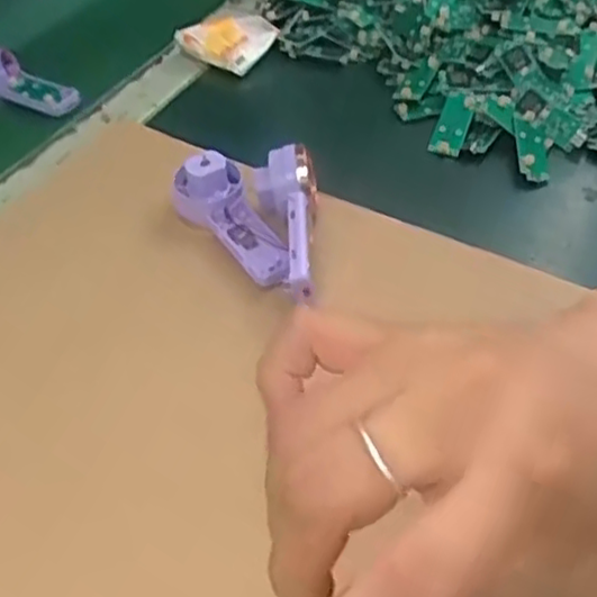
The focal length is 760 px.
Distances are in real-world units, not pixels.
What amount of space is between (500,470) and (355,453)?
0.030m

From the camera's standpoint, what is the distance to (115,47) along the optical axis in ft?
2.467

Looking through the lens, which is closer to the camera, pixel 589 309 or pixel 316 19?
pixel 589 309

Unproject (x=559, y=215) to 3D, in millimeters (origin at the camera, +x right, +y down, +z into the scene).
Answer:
(145, -46, 417)

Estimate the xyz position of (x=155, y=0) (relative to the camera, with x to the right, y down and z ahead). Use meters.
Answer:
(-0.138, -0.288, 0.722)

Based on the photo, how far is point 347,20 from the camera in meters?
0.538

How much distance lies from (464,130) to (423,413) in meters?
0.331

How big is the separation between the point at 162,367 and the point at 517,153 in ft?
0.791

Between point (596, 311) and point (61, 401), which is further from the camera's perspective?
point (61, 401)

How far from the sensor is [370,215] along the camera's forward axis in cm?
41.8

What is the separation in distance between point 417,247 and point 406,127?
0.116 metres

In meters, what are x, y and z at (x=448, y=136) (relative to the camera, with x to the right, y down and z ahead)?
(0.093, -0.101, 0.466)

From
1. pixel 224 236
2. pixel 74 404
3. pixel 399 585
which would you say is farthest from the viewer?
pixel 224 236

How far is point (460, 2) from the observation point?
0.524 m

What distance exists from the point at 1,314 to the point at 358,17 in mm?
323

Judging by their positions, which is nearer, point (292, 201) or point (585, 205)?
point (292, 201)

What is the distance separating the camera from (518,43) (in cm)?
48.2

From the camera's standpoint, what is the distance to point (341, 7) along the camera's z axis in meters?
0.550

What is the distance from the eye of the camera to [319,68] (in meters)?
0.529

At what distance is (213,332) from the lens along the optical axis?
0.369 meters

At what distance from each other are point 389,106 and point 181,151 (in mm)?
141

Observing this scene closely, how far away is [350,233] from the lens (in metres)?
0.410

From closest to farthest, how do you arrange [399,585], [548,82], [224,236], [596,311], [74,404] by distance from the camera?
[399,585], [596,311], [74,404], [224,236], [548,82]
